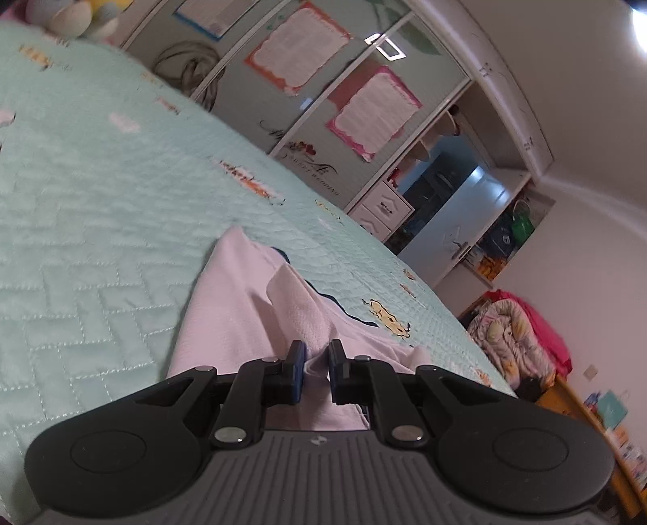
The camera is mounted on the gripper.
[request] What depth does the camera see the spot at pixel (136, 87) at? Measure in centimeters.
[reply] 47.4 centimeters
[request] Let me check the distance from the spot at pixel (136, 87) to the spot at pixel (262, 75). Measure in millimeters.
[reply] 1449 millimeters
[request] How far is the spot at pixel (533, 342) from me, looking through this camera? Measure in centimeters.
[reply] 129.7 centimeters
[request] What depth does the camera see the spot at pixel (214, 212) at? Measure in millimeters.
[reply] 291 millimeters
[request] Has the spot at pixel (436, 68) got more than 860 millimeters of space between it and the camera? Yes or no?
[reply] yes
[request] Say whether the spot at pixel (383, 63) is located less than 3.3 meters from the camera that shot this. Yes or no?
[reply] yes
